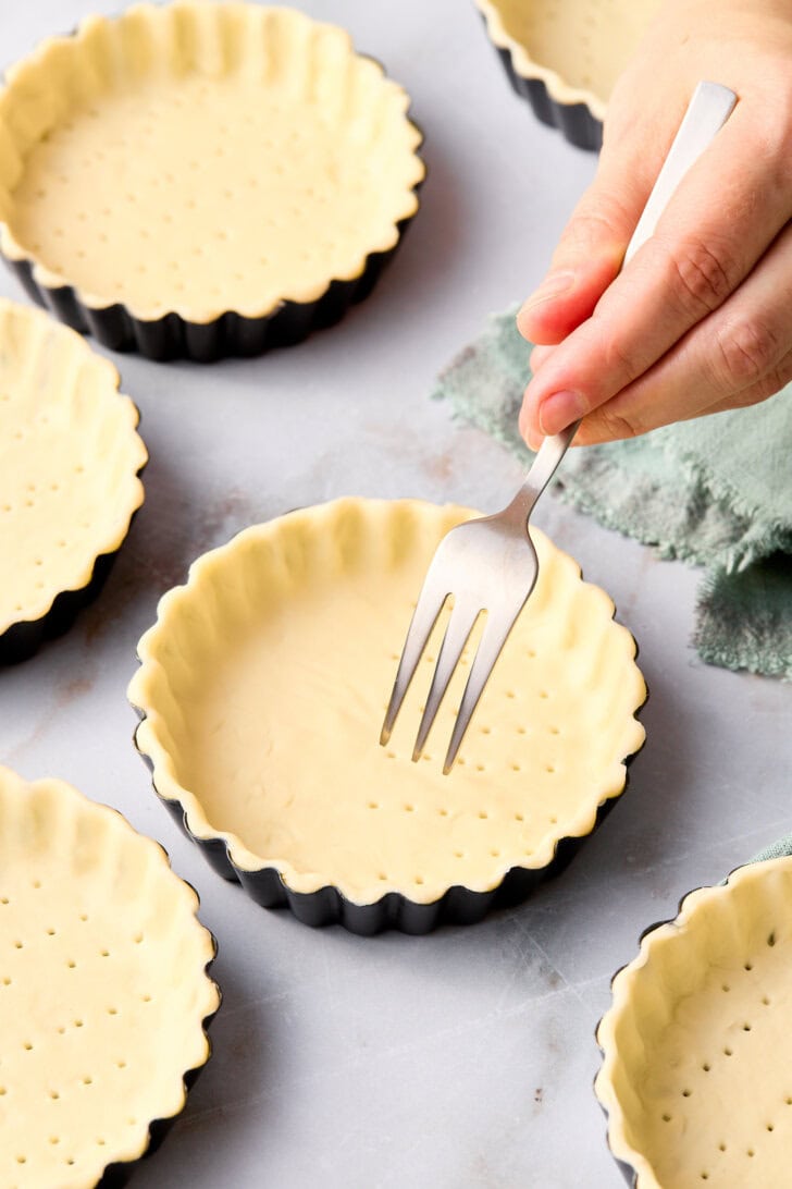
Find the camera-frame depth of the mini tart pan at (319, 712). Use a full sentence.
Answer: The range from the camera to the mini tart pan at (319, 712) is 49.3 centimeters.
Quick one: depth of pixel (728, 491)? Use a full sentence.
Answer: Looking through the camera, pixel (728, 491) is about 52.2 centimeters away.
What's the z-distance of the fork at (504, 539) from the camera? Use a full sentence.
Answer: Along the camera's viewing axis, the fork at (504, 539) is 46.1 centimeters out.
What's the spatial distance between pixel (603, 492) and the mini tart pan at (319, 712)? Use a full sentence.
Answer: The actual distance between pixel (603, 492) and the mini tart pan at (319, 712) is close to 9.3 centimeters.
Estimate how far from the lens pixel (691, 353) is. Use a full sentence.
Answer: From the lens, pixel (691, 353) is about 44.3 centimeters away.
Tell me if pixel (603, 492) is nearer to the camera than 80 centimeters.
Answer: Yep
